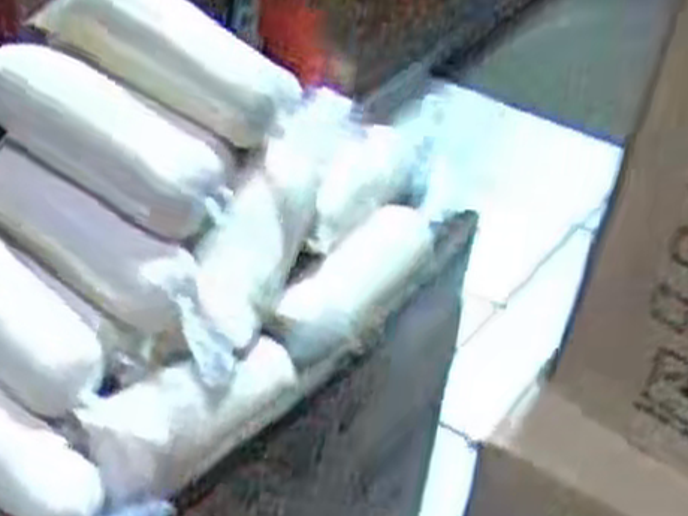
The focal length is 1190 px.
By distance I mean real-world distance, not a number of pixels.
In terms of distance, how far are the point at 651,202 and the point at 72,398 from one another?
29.5 cm

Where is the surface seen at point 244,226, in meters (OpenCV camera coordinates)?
(-0.052, -0.016, 0.617)

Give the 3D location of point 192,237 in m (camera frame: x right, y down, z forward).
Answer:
(-0.075, -0.010, 0.585)

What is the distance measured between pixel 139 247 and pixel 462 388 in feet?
2.653

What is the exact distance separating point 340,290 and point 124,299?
15.1 centimetres

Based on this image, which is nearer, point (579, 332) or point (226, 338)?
point (226, 338)

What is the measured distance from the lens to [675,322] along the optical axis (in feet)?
2.053

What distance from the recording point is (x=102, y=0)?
0.610 m

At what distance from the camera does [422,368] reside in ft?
2.749

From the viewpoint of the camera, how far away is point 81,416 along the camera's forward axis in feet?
1.825

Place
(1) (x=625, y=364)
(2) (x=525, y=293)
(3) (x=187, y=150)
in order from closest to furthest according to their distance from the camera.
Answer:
(3) (x=187, y=150) → (1) (x=625, y=364) → (2) (x=525, y=293)

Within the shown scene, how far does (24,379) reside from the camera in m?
0.563

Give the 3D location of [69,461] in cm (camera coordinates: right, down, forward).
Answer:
(-13.0, 9.7, 55.5)

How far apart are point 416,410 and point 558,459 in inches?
7.55

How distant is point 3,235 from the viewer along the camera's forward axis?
23.60 inches

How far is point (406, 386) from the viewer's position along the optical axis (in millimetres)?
825

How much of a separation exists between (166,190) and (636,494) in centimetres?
31.3

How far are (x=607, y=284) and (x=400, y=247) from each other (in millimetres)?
122

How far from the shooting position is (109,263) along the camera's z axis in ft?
1.911

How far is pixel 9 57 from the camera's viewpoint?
0.587 meters

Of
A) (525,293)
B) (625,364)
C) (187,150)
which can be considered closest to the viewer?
(187,150)

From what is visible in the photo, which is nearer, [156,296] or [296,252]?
[156,296]
